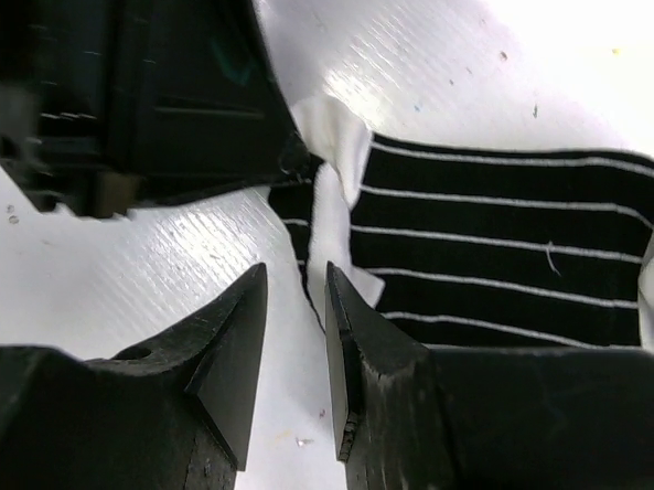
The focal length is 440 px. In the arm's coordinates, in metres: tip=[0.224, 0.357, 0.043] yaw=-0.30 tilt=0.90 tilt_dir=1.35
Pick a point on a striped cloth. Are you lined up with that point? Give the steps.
Striped cloth: pixel (495, 247)
Spot straight below the gripper: (304, 269)
Gap right in the image ≈ 0.077 m
Gap up in the image ≈ 0.008 m
Image right, in the arm's axes = (cos(yaw), sin(yaw)) = (cos(-0.30), sin(-0.30)) = (0.955, -0.296)
Image up, in the arm's axes = (-sin(yaw), cos(yaw)) = (0.296, 0.955)
Move = gap right · image right + gap up · image up = 0.077 · (0.955, -0.296) + 0.008 · (0.296, 0.955) = (0.076, -0.015) m
New position = tip + move = (0.224, 0.357) + (0.076, -0.015) = (0.300, 0.342) m
Distance to move = √(0.076² + (-0.015)²) = 0.077 m
Lined up (within 0.02 m)? 0.077 ≥ 0.02, so no
